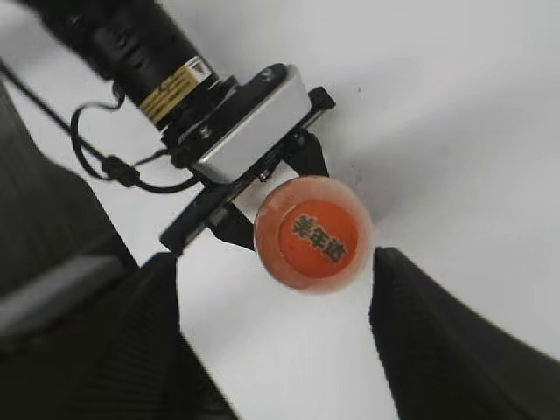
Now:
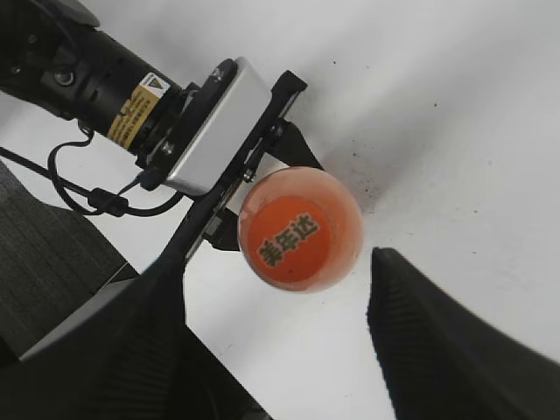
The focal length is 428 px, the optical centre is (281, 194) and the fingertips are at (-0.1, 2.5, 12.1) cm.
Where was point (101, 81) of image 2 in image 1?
[149, 53]
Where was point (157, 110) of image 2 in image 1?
[194, 94]
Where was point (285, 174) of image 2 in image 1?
[308, 180]
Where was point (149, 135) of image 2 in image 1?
[181, 115]
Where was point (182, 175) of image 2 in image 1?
[213, 161]
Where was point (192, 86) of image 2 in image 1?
[233, 79]
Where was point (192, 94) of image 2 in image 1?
[236, 87]
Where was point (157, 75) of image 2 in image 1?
[202, 60]
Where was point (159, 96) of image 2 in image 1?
[199, 81]
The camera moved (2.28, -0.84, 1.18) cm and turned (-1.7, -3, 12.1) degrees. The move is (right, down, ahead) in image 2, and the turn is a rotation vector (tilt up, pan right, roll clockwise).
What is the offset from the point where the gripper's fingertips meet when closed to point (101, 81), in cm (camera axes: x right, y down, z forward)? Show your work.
In image 1: (149, 53)
Lens distortion: small
Corrected for the turn = (149, 53) rotated by (1.7, 3, -12.1) degrees = (144, 70)
Shift in x = 144 − 101 = 43 px
Pixels from centre = 144 − 281 = -137 px
Depth = (focal length × move right − pixels from centre × move ahead) / shift = (428 × 2.28 − (-137) × 1.18) / 43 = (975.84 − (-161.66)) / 43 = 1137.5 / 43 = 26.5 cm
Right of the camera = (x − centre x) × depth / focal length = (101 − 281) × 26.5 / 428 = -11.1 cm
Down from the camera = (y − centre y) × depth / focal length = (81 − 194) × 26.5 / 428 = -7.0 cm
Offset = (right, down, depth) − fingertips = (-11.1, -7.0, 26.5) − (-0.1, 2.5, 12.1) = (-11.0, -9.5, 14.4) cm
Between the fingers? no
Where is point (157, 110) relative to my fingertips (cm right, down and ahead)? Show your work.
In image 1: (194, 94)
Lens distortion: small
Corrected for the turn = (194, 94) rotated by (1.7, 3, -12.1) degrees = (196, 100)
Shift in x = 196 − 157 = 39 px
Pixels from centre = 196 − 281 = -85 px
Depth = (focal length × move right − pixels from centre × move ahead) / shift = (428 × 2.28 − (-85) × 1.18) / 39 = (975.84 − (-100.3)) / 39 = 1076.14 / 39 = 27.6 cm
Right of the camera = (x − centre x) × depth / focal length = (157 − 281) × 27.6 / 428 = -8.0 cm
Down from the camera = (y − centre y) × depth / focal length = (110 − 194) × 27.6 / 428 = -5.4 cm
Offset = (right, down, depth) − fingertips = (-8.0, -5.4, 27.6) − (-0.1, 2.5, 12.1) = (-7.9, -7.9, 15.5) cm
Between the fingers? no
